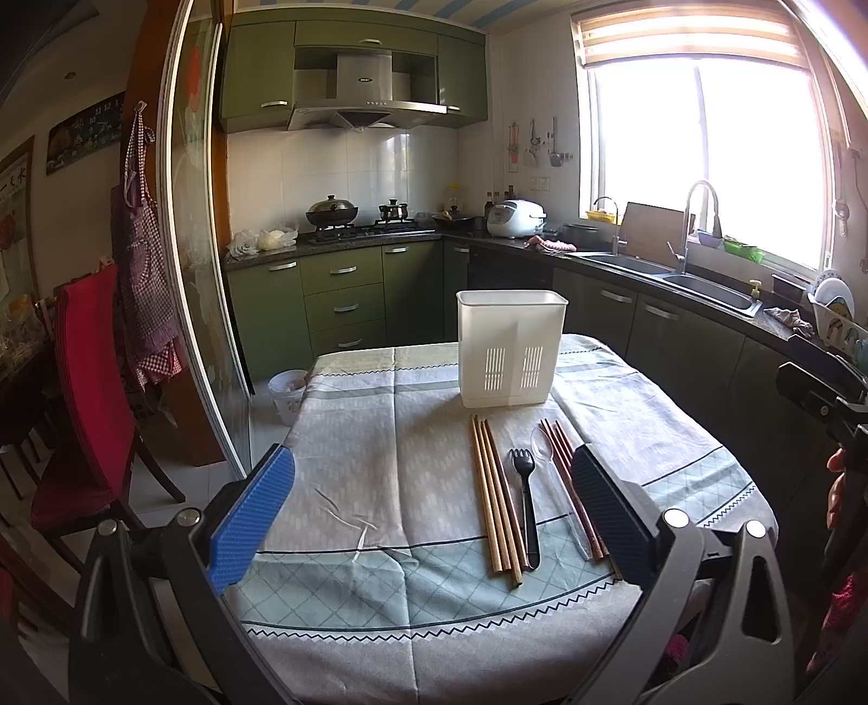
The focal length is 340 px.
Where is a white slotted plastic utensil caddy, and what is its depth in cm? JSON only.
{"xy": [508, 329], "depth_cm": 41.6}
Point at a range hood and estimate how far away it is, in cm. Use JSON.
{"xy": [363, 103], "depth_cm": 147.7}
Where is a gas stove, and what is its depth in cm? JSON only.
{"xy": [332, 234], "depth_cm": 187.2}
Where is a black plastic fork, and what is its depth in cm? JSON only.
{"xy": [522, 461], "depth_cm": 35.7}
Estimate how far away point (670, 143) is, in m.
1.076
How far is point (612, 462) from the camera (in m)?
0.351
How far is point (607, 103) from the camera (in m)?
1.280
